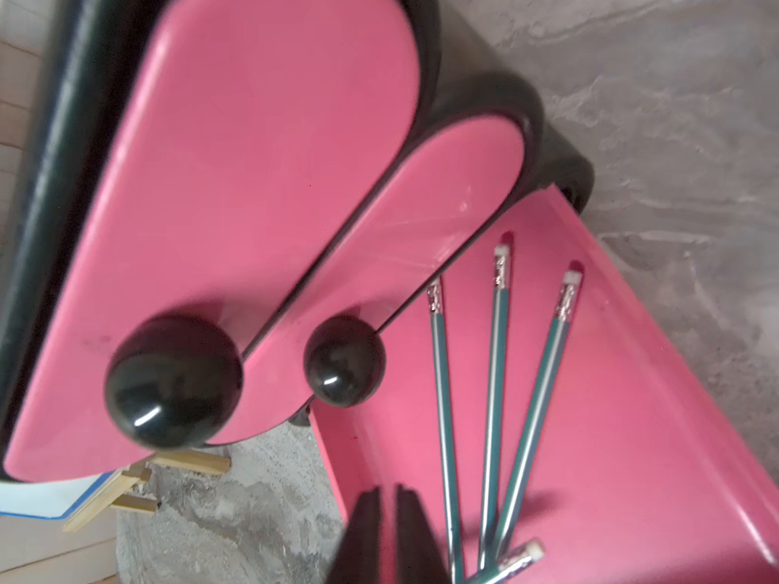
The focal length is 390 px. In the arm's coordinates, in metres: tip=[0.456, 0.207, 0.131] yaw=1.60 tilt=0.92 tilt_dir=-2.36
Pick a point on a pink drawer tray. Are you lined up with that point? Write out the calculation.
Pink drawer tray: at (683, 552)
Spot straight below the gripper: (549, 442)
Error right in the picture ~ 0.045 m
Error up in the picture ~ -0.029 m
Picture right, in the arm's axes = (cos(yaw), sin(yaw)) = (cos(1.60), sin(1.60)) = (-0.029, 1.000)
Picture up, in the arm's axes = (-sin(yaw), cos(yaw)) = (-1.000, -0.029)
Move = error right * picture right + error up * picture up = 0.045 * (-0.029, 1.000) + (-0.029) * (-1.000, -0.029) = (0.028, 0.046) m
Target = tip + move = (0.456, 0.207) + (0.028, 0.046) = (0.484, 0.253) m
Length of the move = sqrt(0.028**2 + 0.046**2) = 0.054 m
Lined up (within 0.02 m)? 0.054 >= 0.02, so no
